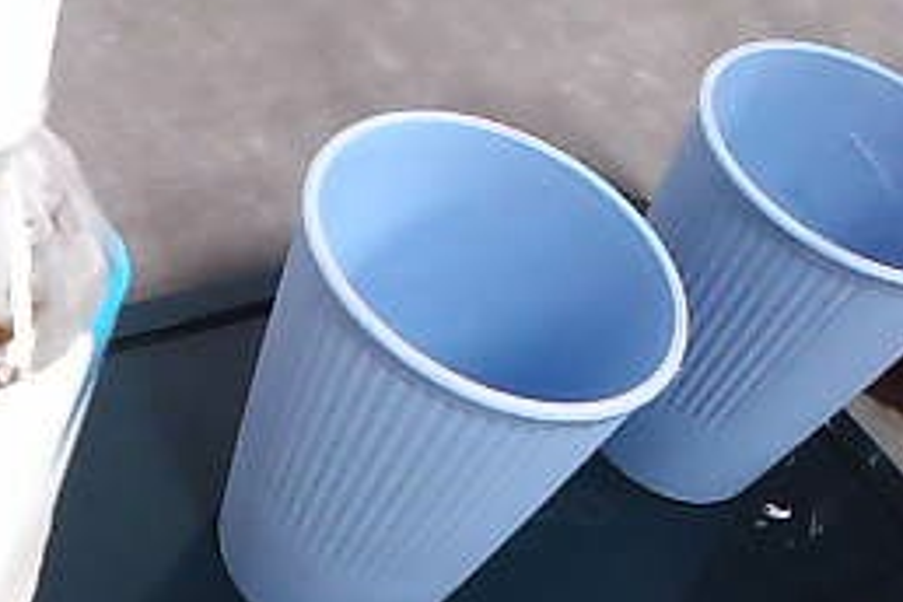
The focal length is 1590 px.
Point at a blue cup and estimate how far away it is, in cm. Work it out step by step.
Pixel: (481, 309)
Endpoints: (222, 530), (592, 172)
Size in pixels = √((592 - 222)² + (530 - 172)²) = 515 px
Actual size ≈ 11.7 cm
Distance = focal length × actual size / size in pixels = 1590 × 11.7 / 515 = 36.1 cm
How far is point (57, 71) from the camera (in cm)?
48.6
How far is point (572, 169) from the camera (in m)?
0.346
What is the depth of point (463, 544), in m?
0.335
